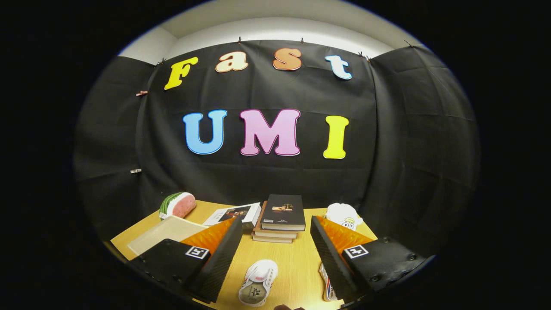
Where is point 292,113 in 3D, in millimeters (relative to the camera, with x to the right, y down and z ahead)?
(75, -324, 802)

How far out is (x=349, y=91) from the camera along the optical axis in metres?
0.783

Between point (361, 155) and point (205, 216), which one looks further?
point (361, 155)

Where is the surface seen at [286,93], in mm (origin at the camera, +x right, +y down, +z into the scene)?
(42, -472, 774)

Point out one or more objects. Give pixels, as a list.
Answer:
- storage box [165,232]

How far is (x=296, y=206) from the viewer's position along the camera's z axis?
23.51 inches

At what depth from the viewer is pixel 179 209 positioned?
550mm

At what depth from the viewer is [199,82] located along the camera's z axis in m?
0.710

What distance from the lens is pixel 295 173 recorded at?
2.904 feet

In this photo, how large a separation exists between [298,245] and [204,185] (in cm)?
74.1

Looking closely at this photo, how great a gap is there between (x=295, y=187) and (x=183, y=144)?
2.736ft

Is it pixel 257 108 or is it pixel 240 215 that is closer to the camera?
pixel 240 215

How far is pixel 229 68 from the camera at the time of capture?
0.709 metres

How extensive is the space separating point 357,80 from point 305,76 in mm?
410

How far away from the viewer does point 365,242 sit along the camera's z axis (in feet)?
0.252

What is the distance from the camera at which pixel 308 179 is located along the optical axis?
898mm

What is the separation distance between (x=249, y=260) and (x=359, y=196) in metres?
0.938

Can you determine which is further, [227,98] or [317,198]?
[317,198]
